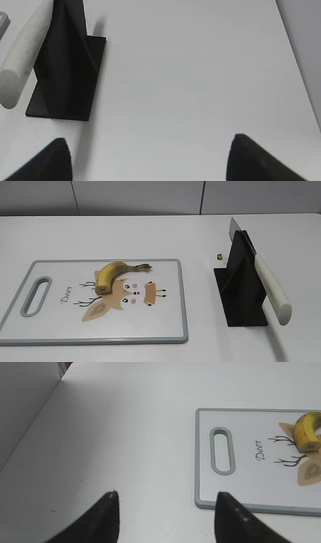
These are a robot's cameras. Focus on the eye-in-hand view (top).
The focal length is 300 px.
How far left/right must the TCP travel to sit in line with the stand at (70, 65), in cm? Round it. left by 10 centimeters
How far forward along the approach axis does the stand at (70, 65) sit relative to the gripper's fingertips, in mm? 275 millimeters
